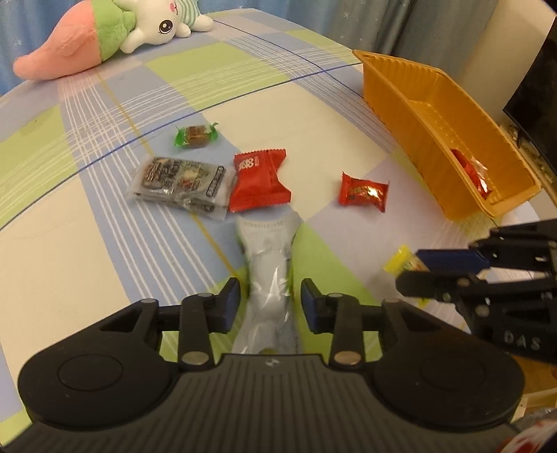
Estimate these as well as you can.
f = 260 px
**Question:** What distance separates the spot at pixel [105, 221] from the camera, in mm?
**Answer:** ~185 mm

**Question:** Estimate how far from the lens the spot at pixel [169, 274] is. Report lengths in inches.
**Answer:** ~6.8 in

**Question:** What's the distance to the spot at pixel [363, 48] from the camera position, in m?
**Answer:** ~1.043 m

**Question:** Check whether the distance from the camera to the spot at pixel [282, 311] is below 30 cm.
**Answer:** yes

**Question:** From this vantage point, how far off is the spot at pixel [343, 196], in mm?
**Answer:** ~221 mm

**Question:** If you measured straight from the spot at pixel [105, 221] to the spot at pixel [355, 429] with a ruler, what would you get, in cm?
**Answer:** ~21.9 cm

